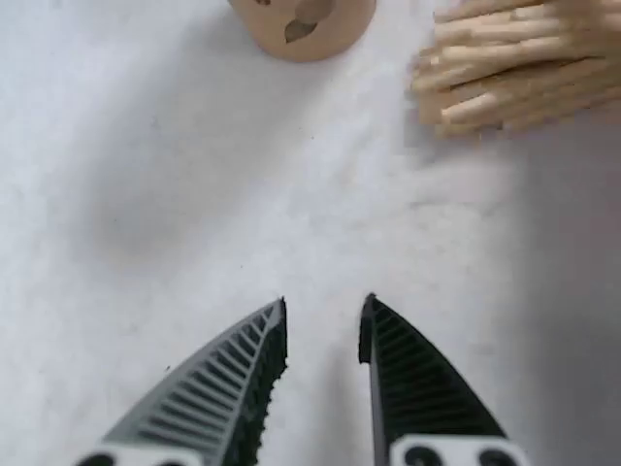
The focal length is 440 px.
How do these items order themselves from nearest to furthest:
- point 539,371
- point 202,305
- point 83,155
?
point 539,371
point 202,305
point 83,155

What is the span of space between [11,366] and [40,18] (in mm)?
153

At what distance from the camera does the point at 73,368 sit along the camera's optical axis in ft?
0.524

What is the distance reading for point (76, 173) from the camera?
178 millimetres

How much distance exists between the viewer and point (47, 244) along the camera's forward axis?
173 mm

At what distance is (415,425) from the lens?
0.084 metres

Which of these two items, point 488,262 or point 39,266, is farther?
point 39,266

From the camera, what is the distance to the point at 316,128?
0.160 meters

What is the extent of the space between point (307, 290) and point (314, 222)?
0.024 m

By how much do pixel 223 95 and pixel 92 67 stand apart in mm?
64

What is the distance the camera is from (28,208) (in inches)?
7.04

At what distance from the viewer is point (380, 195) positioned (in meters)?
0.149

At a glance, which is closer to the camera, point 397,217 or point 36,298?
point 397,217

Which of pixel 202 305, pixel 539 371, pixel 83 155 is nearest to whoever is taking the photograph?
pixel 539 371

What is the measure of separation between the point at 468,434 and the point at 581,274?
7.6 centimetres

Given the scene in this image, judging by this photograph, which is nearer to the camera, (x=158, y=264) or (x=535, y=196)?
(x=535, y=196)

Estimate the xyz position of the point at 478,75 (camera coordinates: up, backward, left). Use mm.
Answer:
(52, -144, -55)

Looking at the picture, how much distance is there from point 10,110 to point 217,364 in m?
0.167

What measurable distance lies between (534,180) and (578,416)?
2.75 inches

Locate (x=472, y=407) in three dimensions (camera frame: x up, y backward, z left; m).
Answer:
(-0.034, -0.088, -0.032)

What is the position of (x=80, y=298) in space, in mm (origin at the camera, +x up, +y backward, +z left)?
(-24, -165, 87)

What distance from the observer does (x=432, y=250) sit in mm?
142

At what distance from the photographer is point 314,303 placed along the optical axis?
0.480 ft
